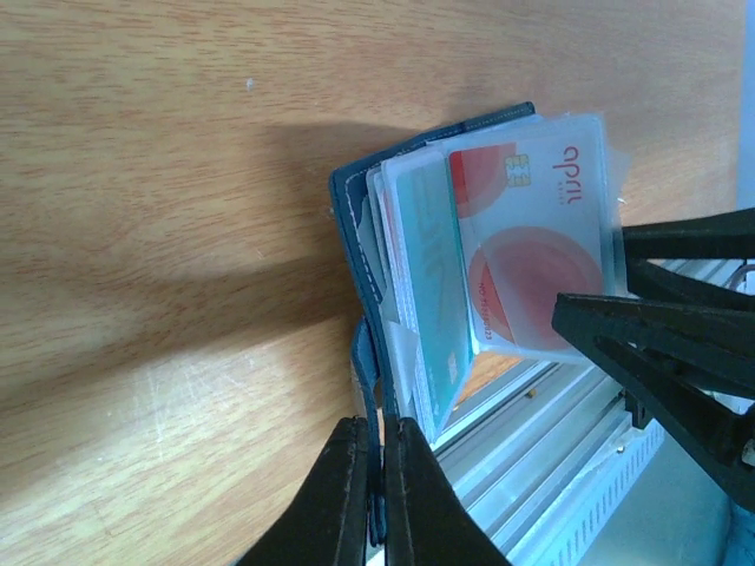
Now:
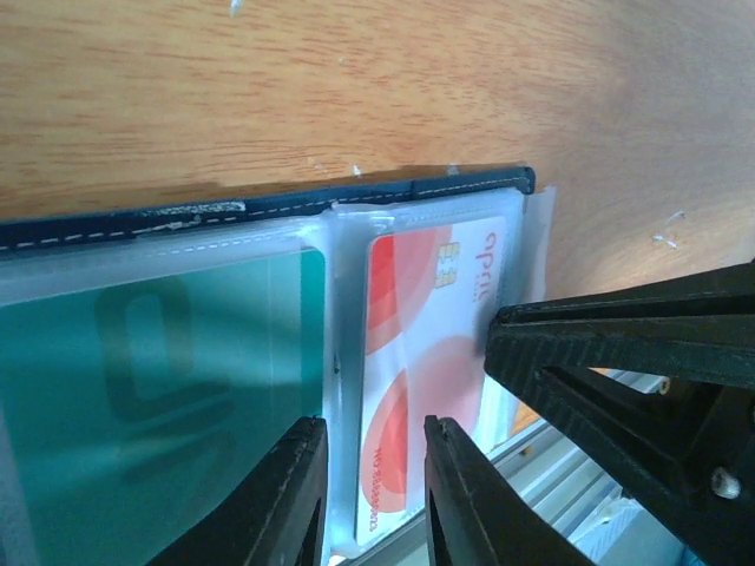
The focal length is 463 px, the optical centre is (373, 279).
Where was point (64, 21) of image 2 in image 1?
[166, 116]
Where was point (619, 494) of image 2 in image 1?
[630, 426]
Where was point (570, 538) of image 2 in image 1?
[586, 466]
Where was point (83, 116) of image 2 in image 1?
[180, 165]
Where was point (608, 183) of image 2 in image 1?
hidden
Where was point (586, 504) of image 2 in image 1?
[598, 436]
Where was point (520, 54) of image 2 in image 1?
[440, 77]
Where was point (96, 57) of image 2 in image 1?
[182, 131]
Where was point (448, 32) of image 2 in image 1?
[384, 74]
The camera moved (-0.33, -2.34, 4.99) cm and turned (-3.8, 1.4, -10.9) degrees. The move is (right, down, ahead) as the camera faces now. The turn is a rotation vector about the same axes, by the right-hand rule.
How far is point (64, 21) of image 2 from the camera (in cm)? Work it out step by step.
In image 1: (166, 116)
Lens distortion: small
Corrected for the turn = (166, 116) rotated by (3.8, -1.4, 10.9) degrees = (185, 40)
Parallax in x = 185 − 64 = 121 px
Pixels from centre = 185 − 373 = -188 px
Depth = (focal length × move right − pixels from centre × move ahead) ÷ parallax = (463 × (-0.33) − (-188) × 4.99) ÷ 121 = (-152.79 − (-938.12)) ÷ 121 = 785.33 ÷ 121 = 6.5 cm
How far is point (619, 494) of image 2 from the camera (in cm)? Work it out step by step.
In image 1: (630, 426)
Lens distortion: small
Corrected for the turn = (630, 426) rotated by (3.8, -1.4, 10.9) degrees = (582, 434)
Parallax in y = 434 − 494 = -60 px
Pixels from centre = 434 − 279 = 155 px
Depth = (focal length × move down − pixels from centre × move ahead) ÷ parallax = (463 × (-2.34) − 155 × 4.99) ÷ (-60) = (-1083.42 − 773.45) ÷ (-60) = -1856.87 ÷ (-60) = 30.9 cm
